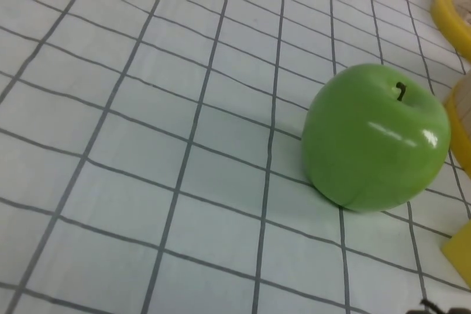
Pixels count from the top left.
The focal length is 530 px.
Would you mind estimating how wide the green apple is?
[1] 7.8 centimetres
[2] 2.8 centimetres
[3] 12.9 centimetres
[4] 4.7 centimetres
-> 1
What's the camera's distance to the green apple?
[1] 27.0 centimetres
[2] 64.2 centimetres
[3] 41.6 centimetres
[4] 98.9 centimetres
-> 1
